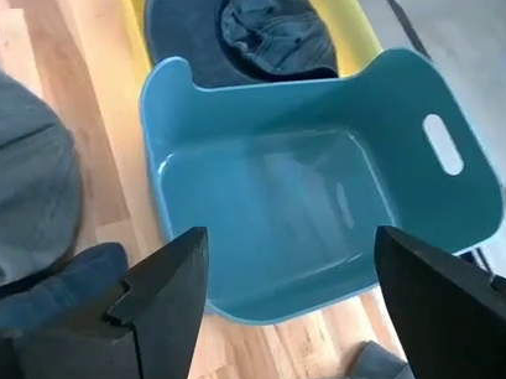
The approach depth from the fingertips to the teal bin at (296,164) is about 29.3 centimetres.
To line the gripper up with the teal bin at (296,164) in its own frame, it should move 2.5 centimetres to the right and 8.1 centimetres down.
